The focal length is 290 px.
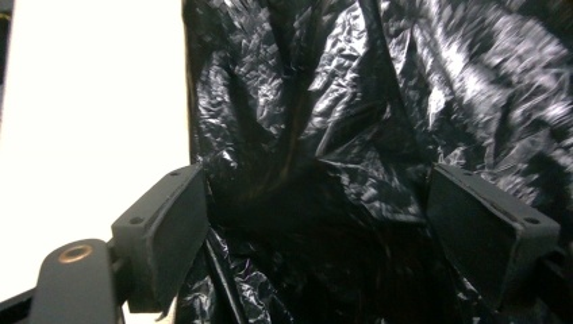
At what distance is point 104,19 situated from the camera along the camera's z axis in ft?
0.533

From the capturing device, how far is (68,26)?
0.161m

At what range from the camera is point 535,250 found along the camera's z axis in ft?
0.206

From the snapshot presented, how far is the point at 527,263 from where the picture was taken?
2.51 inches

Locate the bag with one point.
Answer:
(325, 135)
